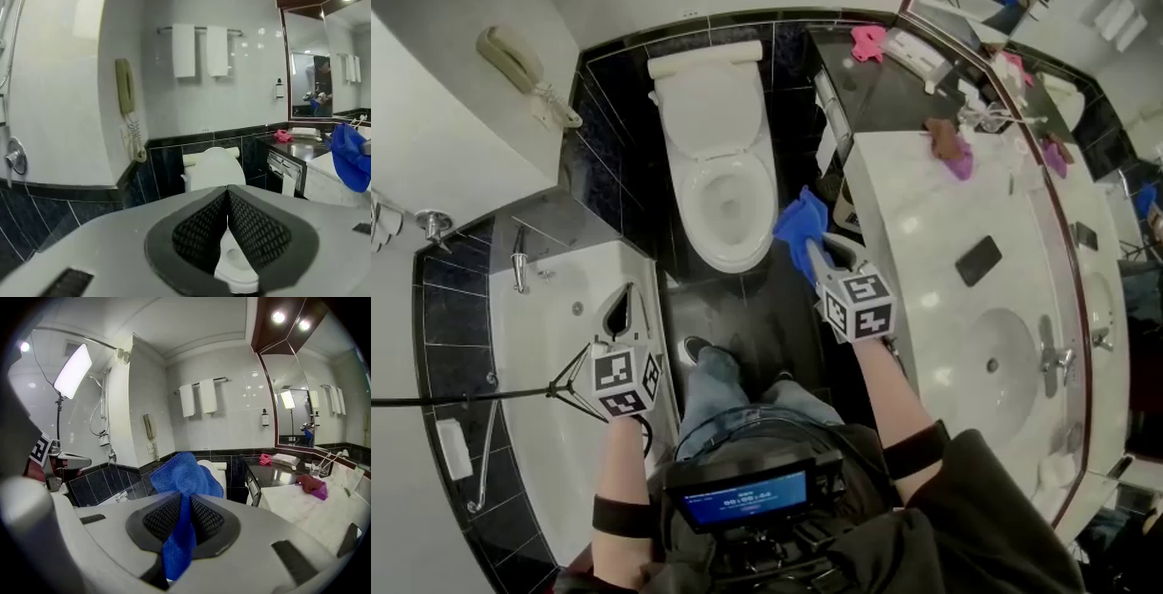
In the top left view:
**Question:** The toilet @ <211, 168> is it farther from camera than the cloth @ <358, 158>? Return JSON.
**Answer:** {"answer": true}

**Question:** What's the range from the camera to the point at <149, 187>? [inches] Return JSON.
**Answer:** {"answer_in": 36.3}

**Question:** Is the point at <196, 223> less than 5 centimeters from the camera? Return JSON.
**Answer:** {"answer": false}

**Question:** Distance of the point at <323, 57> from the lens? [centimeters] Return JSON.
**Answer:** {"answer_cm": 65.8}

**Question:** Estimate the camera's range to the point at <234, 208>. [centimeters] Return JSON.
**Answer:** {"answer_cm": 10.4}

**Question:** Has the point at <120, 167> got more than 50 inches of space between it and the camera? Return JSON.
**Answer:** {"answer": false}

